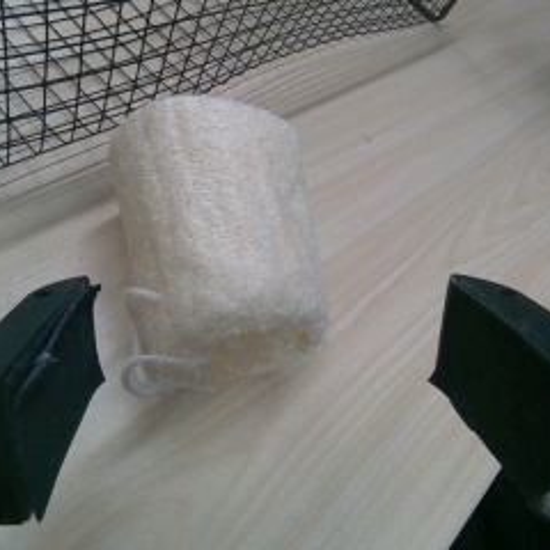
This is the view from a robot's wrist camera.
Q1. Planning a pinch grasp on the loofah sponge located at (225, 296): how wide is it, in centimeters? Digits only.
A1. 5.6

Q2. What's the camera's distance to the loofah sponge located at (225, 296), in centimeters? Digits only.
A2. 12.9

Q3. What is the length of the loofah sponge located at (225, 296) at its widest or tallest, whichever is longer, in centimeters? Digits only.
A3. 8.4

